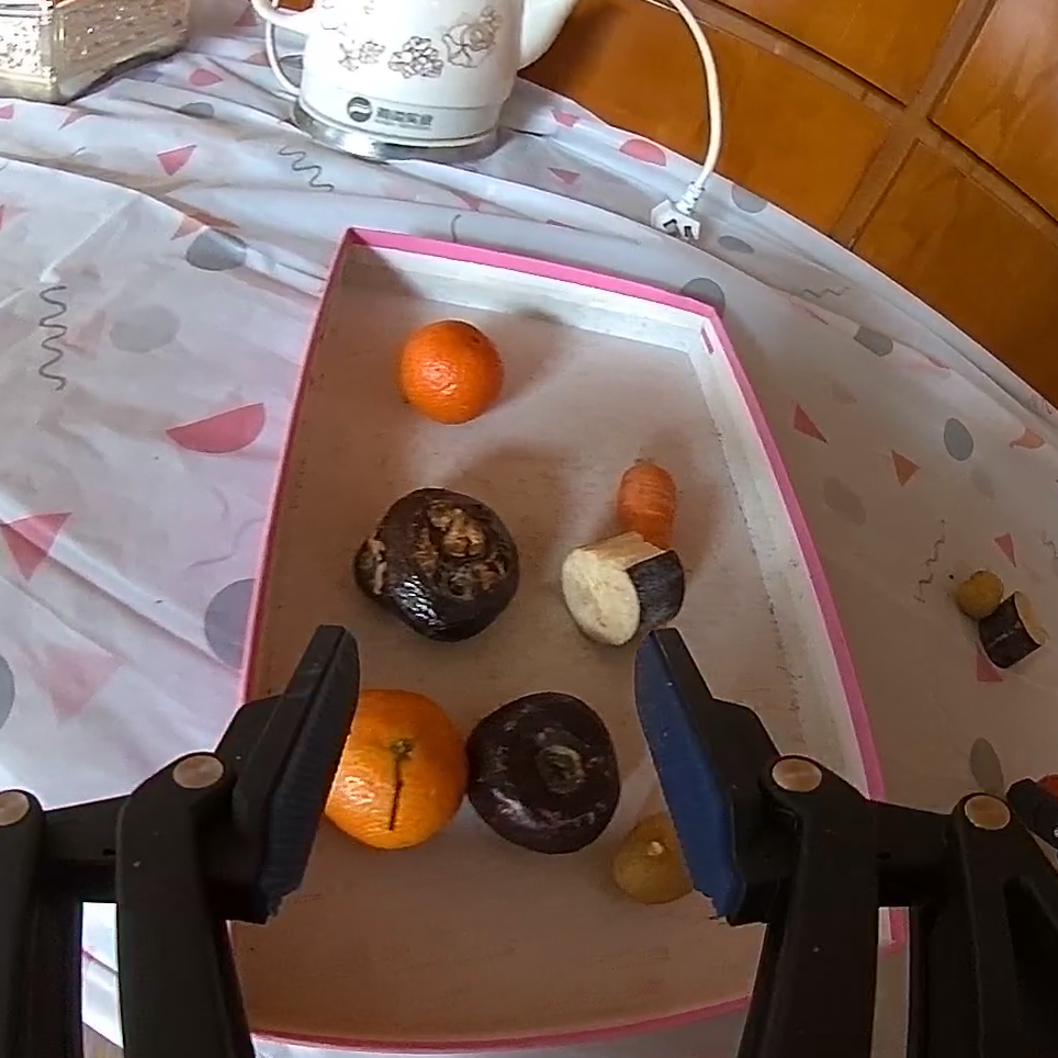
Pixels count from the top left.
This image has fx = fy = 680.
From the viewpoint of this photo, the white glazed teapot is 0.343m away.
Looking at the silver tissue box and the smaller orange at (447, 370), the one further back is the silver tissue box.
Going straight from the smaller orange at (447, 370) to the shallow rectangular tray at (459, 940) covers 0.184m.
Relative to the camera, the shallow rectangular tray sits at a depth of 0.144m.
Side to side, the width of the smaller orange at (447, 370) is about 0.039m.
